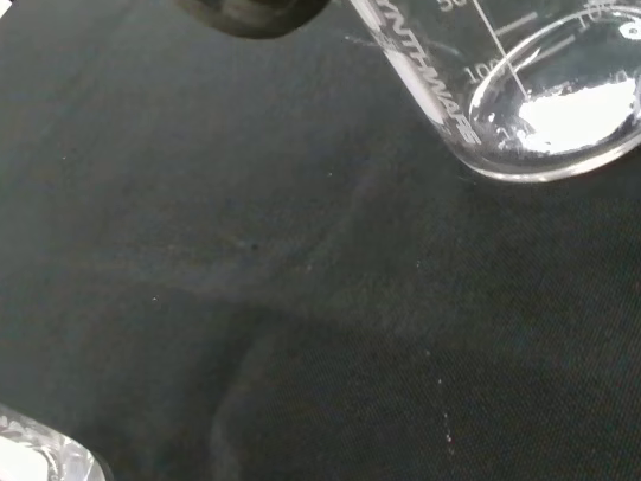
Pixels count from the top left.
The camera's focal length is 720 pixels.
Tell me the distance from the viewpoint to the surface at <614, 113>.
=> about 0.163m
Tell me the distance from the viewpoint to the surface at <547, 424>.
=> about 0.138m
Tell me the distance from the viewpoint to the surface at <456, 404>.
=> about 0.152m
